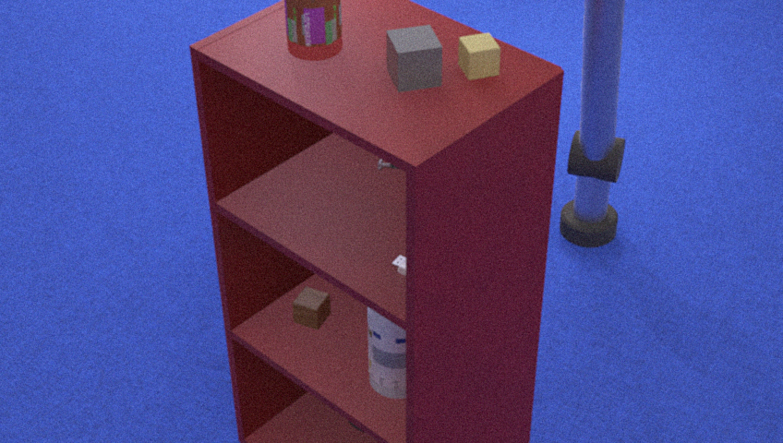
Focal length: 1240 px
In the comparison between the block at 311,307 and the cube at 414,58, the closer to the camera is the cube.
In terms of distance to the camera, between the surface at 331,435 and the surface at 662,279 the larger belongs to the surface at 662,279.
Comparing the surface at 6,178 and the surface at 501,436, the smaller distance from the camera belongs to the surface at 501,436.
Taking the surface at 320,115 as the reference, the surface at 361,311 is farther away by 0.34 m.
